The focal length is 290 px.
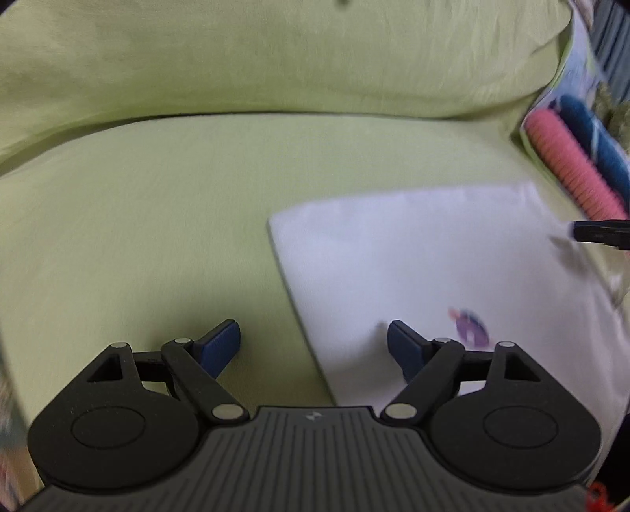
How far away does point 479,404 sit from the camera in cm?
5.7

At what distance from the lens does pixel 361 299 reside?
0.172 metres

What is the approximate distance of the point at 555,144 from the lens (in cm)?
34.9

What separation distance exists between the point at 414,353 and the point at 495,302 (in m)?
0.124

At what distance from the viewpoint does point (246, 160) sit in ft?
0.802

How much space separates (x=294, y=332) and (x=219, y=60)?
26.8cm

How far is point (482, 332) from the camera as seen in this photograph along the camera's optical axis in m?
0.172

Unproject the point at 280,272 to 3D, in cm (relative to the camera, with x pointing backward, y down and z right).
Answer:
(-18.3, 0.9, -2.3)

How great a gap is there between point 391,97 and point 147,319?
1.234 ft

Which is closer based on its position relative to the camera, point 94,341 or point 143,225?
point 94,341

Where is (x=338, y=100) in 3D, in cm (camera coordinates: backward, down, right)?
(-32.4, -19.4, 2.6)

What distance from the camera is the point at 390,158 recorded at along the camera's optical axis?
28.9cm

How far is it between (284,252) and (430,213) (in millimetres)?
125

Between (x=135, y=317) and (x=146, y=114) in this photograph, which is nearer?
(x=135, y=317)

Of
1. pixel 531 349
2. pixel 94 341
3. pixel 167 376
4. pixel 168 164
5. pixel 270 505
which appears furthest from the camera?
pixel 168 164

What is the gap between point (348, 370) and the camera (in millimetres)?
147

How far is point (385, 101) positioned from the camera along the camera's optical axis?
1.144 feet

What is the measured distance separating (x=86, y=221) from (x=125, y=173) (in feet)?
0.198

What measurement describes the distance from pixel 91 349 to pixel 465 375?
188 mm

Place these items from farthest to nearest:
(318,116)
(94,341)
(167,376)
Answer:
(318,116) > (94,341) > (167,376)

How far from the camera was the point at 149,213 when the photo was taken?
19.1 centimetres

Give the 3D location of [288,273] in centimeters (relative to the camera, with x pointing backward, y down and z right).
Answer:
(-17.8, 0.9, -1.8)

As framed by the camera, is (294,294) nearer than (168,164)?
Yes
